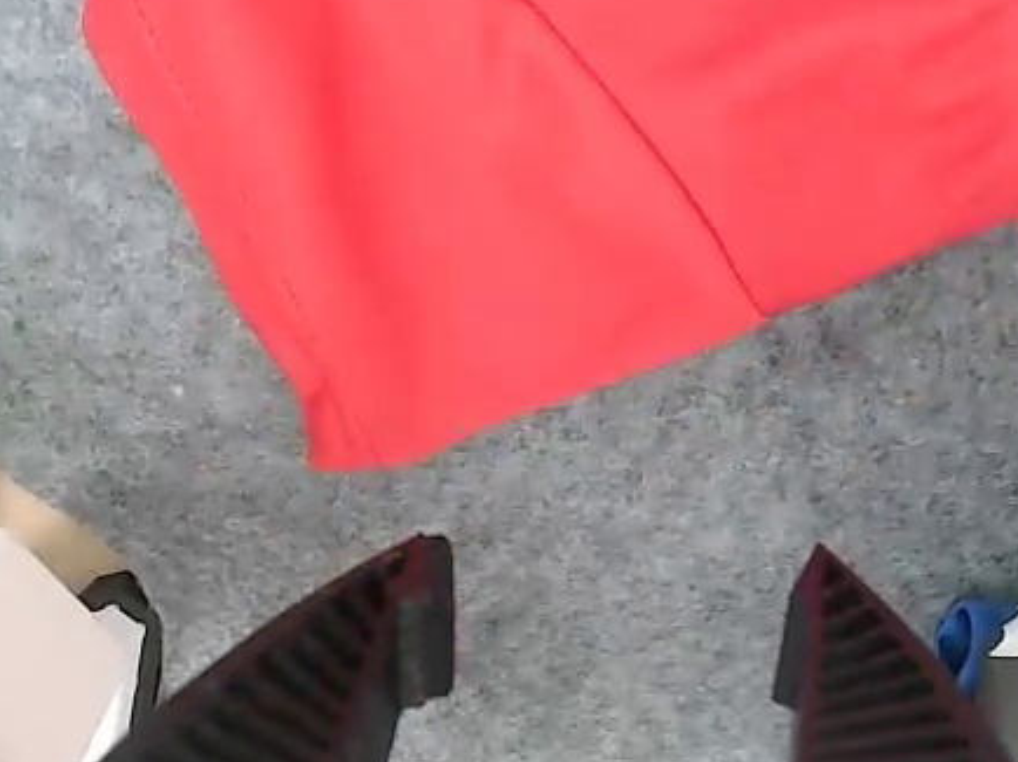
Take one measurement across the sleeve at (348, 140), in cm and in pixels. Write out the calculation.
True span ≈ 7.7 cm
Endpoints: (197, 222), (552, 30)
Apparent span = sqrt((552 - 197)^2 + (222 - 30)^2) = 404 px
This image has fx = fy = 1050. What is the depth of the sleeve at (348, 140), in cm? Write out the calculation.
Depth = focal length * true span / apparent span = 1050 * 7.7 / 404 = 20.0 cm
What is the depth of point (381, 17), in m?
0.191
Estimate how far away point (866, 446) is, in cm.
22.8
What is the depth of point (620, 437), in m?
0.226
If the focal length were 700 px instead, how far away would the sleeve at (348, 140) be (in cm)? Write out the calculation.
Depth = focal length * true span / apparent span = 700 * 7.7 / 404 = 13.3 cm
